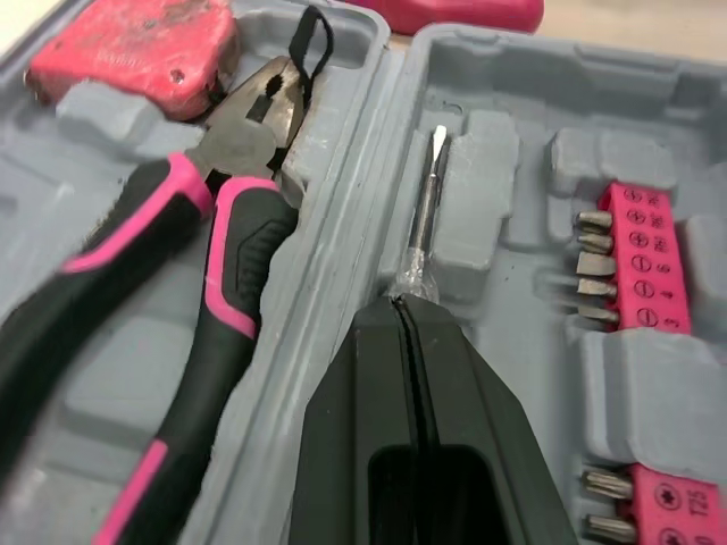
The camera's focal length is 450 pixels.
Q: Q: distance between the small screwdriver at pixel (426, 210) and the spot at pixel (145, 443)?
(A) 86mm
(B) 169mm
(C) 333mm
A: A
Q: Let me know the depth of the small screwdriver at pixel (426, 210).
(A) 26mm
(B) 56mm
(C) 121mm
A: C
Q: Need depth of the spot at pixel (145, 443) from the camera.
(A) 92mm
(B) 63mm
A: A
Q: Taking depth into account, what's the distance between the spot at pixel (699, 386) and the spot at pixel (594, 200)?
(A) 58mm
(B) 113mm
A: A
Q: Camera distance of the spot at pixel (46, 487)?
(A) 89mm
(B) 49mm
A: A
Q: So how far away from us is the spot at pixel (551, 203) in this picture?
(A) 217mm
(B) 641mm
(C) 126mm
(D) 373mm
A: C
